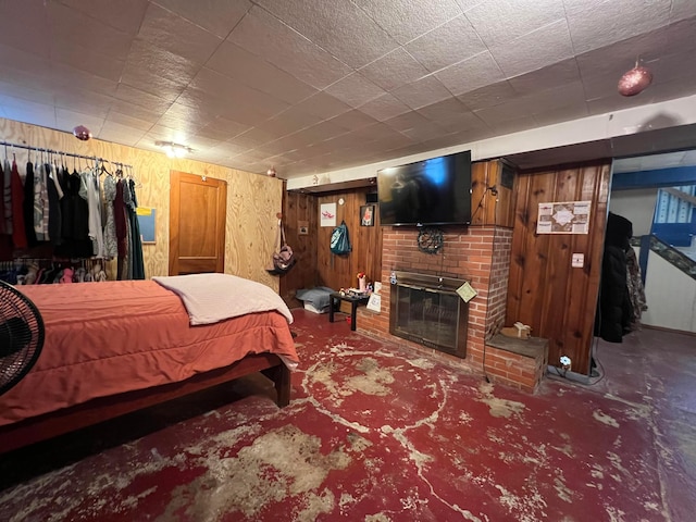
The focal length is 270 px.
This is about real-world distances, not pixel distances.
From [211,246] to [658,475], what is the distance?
4.91 meters

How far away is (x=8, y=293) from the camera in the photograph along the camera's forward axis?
1.00 meters

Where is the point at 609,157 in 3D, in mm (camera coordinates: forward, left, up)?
(2527, -2421, 961)

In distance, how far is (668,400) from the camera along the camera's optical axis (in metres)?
2.36

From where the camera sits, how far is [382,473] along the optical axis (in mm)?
1536

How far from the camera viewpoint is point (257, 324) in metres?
1.95

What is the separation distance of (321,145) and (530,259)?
2668mm

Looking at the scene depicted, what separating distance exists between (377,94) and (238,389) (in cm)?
262

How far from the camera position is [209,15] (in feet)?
4.29

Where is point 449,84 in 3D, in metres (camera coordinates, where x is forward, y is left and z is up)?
(1.83, -0.68, 1.19)

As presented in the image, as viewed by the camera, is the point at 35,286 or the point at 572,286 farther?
the point at 572,286

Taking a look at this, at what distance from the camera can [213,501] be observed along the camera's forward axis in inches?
52.7

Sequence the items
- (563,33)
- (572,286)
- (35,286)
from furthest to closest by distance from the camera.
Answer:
1. (572,286)
2. (35,286)
3. (563,33)

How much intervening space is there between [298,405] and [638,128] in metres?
3.27

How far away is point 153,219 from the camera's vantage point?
3.63 m

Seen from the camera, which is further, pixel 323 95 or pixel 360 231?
pixel 360 231

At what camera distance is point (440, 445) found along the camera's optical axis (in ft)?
5.83

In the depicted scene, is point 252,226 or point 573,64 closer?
point 573,64

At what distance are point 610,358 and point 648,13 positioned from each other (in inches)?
138

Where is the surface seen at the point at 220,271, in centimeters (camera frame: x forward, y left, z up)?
(427, 200, -16)

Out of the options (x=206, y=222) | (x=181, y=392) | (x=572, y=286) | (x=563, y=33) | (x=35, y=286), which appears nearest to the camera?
(x=563, y=33)

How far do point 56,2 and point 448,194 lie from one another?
2935mm

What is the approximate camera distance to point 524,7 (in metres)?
1.22
